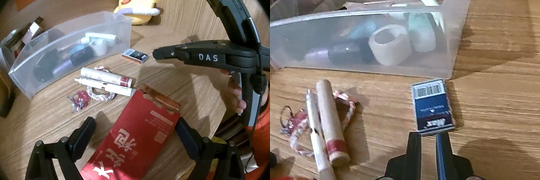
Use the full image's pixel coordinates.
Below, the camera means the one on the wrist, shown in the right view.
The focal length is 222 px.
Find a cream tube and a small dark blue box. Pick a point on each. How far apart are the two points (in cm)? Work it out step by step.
Cream tube: pixel (332, 121), depth ≈ 16.4 cm
Small dark blue box: pixel (432, 106), depth ≈ 16.9 cm
Offset across the image ≈ 8.0 cm
Depth offset = 16.9 − 16.4 = 0.5 cm
Distance = √(offset across the image² + depth offset²) = √(8.0² + 0.5²) = 8.0 cm
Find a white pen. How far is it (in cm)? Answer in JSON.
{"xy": [318, 137], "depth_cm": 15.6}
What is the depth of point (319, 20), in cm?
17.3
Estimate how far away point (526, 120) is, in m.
0.152
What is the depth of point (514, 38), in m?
0.217
